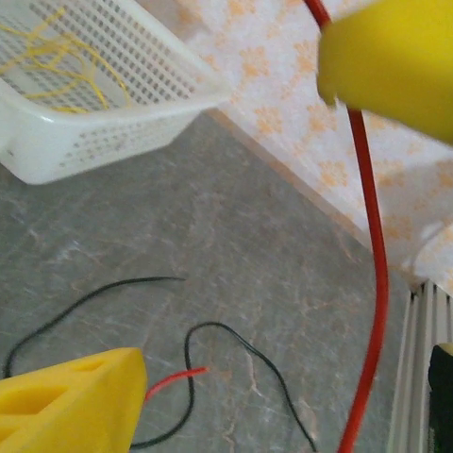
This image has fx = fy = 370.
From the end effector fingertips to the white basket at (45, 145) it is 10 inches.
